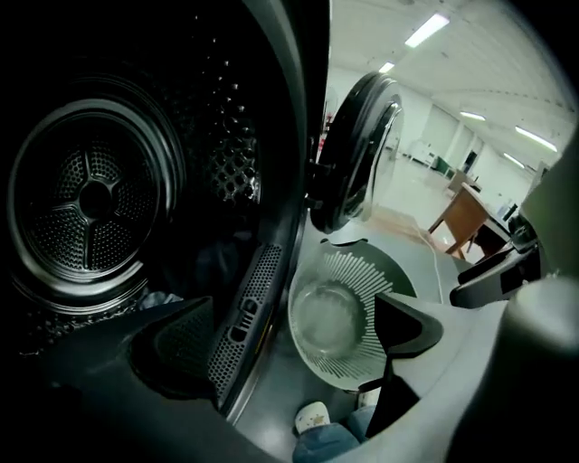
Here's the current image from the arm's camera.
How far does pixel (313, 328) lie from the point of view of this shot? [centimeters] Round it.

43

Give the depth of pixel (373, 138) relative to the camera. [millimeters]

183

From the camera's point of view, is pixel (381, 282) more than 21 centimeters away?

Yes.

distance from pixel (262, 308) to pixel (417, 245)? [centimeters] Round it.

105

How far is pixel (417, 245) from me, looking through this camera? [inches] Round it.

29

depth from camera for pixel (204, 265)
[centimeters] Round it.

25

